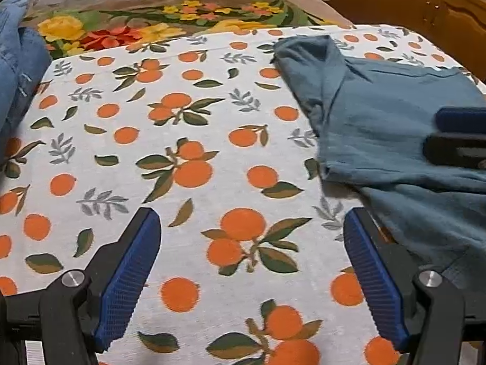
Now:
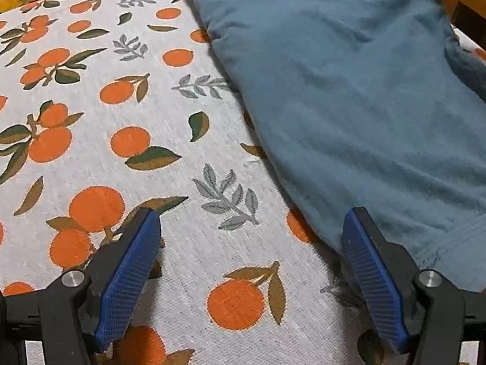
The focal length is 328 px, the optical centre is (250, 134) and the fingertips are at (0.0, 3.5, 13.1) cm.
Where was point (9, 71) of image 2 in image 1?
[133, 106]
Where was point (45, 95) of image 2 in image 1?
[178, 133]
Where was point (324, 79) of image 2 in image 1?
[393, 136]
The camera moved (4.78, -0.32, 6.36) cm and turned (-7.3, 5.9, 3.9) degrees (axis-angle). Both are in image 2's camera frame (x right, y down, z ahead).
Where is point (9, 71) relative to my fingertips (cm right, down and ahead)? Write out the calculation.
Same point in image 1: (133, 106)
Lens distortion: too large to triangulate
Depth by eye ≈ 19.2 cm
Right of the camera ≈ -17.9 cm
Down from the camera ≈ -4.7 cm
Offset = (right, down, depth) - fingertips = (-17.9, -4.7, 19.2) - (0.0, 3.5, 13.1) = (-17.9, -8.2, 6.1) cm
Is that point where the fingertips would close? no
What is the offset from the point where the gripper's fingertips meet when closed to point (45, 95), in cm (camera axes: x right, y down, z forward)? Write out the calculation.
Same point in image 1: (178, 133)
Lens distortion: too large to triangulate
Depth by eye ≈ 17.8 cm
Right of the camera ≈ -13.0 cm
Down from the camera ≈ -2.5 cm
Offset = (right, down, depth) - fingertips = (-13.0, -2.5, 17.8) - (0.0, 3.5, 13.1) = (-13.0, -6.0, 4.7) cm
Is that point where the fingertips would close? no
